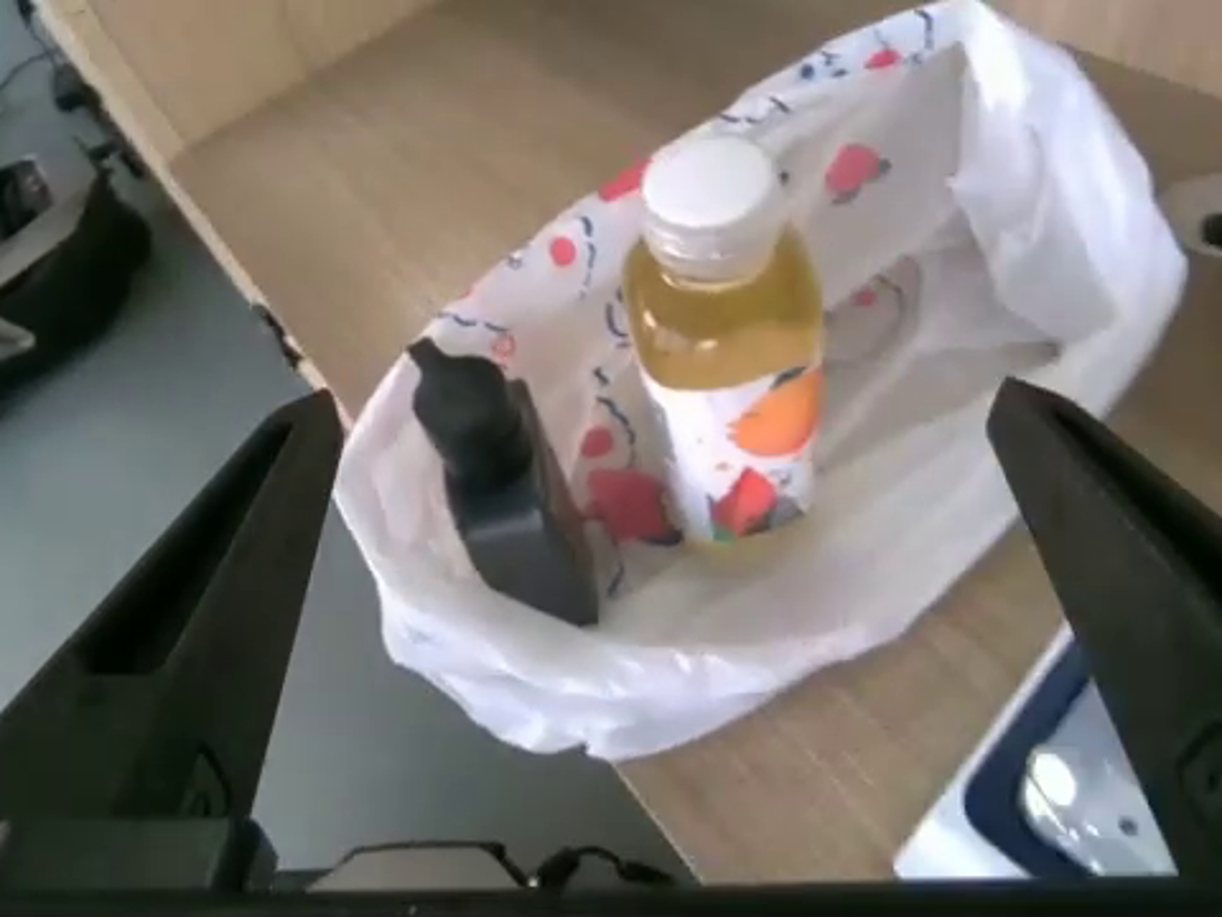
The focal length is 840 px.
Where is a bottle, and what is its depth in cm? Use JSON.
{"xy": [515, 518], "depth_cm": 28.2}
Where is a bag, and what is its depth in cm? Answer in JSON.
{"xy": [963, 169], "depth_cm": 35.1}
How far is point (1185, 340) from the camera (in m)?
0.393
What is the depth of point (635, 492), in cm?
36.3
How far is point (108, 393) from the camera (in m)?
1.599
